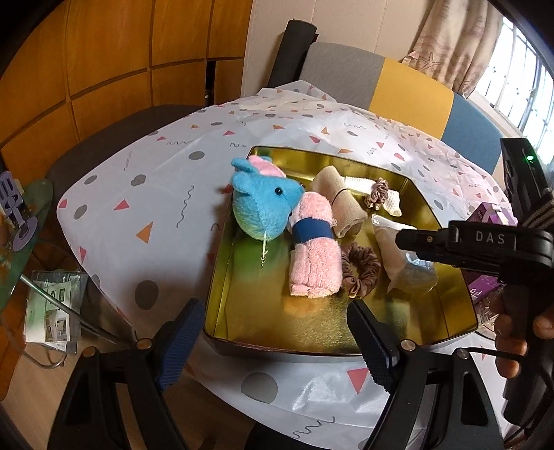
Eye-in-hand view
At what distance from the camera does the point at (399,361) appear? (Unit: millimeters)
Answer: 63 millimeters
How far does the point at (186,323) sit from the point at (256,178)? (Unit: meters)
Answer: 0.151 meters
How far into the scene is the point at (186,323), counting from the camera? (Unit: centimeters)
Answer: 8.7 centimeters
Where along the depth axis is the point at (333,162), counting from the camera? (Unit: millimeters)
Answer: 313 millimeters
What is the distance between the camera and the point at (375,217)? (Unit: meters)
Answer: 0.269 meters
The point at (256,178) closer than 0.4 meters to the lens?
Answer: yes
